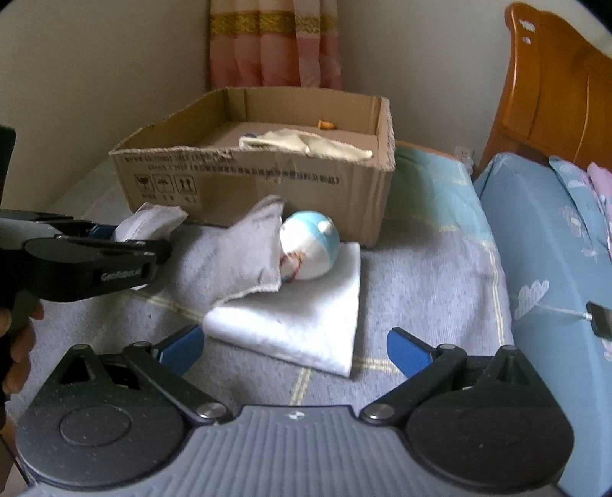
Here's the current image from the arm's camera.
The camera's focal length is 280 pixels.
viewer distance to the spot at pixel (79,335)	175 millimetres
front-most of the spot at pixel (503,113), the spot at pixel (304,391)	the spot at pixel (304,391)
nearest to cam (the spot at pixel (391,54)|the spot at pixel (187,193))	the spot at pixel (187,193)
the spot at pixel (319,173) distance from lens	194 millimetres
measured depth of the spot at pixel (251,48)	566 millimetres
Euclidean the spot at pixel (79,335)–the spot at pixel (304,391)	181 millimetres
